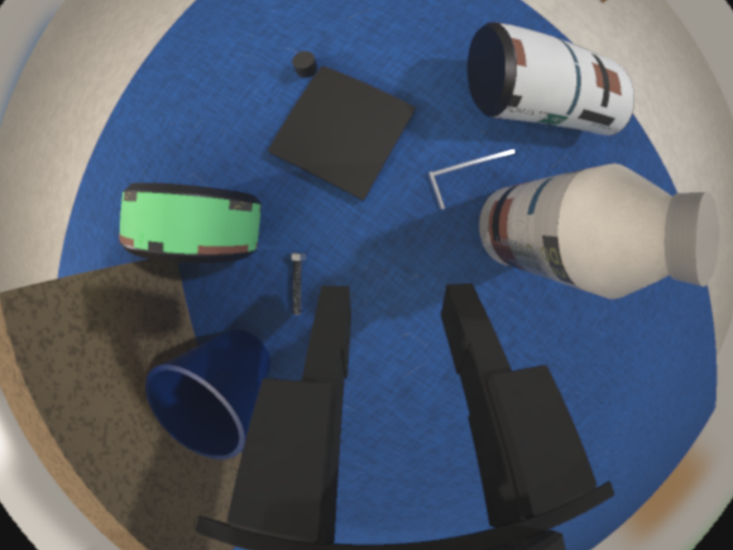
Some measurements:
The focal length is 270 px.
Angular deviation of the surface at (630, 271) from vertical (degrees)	29
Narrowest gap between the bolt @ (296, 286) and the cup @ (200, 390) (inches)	1.5
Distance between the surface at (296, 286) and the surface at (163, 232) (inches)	3.7
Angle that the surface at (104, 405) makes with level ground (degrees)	90
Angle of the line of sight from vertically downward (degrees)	11
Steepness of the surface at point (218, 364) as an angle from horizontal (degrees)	83
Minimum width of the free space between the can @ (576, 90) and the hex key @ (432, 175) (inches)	0.9
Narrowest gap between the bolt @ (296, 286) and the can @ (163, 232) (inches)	0.9
